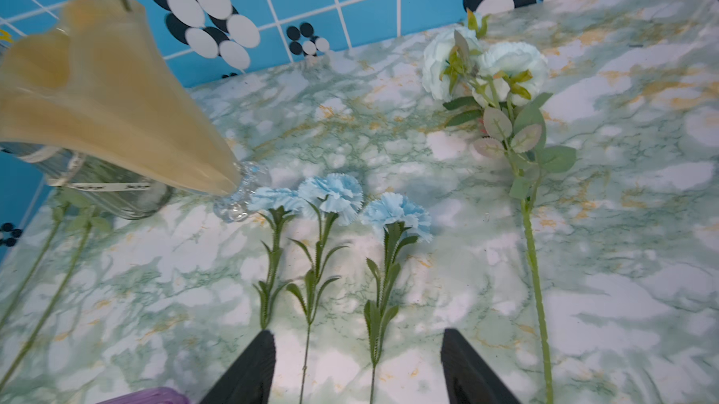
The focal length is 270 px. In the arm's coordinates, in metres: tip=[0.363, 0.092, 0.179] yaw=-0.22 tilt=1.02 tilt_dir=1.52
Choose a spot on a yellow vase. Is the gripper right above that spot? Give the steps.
Yellow vase: pixel (98, 95)
Where the gripper would land: (403, 356)
Offset right in the picture: about -0.186 m
Offset up in the picture: about 0.151 m
Picture right, in the arm's axes = (cos(yaw), sin(yaw)) = (cos(-0.22), sin(-0.22)) = (0.976, -0.218)
Picture up, in the arm's axes = (-sin(yaw), cos(yaw)) = (0.218, 0.976)
Move = offset right * picture right + offset up * picture up = -0.186 * (0.976, -0.218) + 0.151 * (0.218, 0.976) = (-0.149, 0.188) m
Target = tip + move = (0.363, 0.092) + (-0.149, 0.188) = (0.214, 0.280) m
Length of the move = sqrt((-0.149)^2 + 0.188^2) = 0.240 m
Lined up (within 0.02 m)? 0.240 >= 0.02, so no
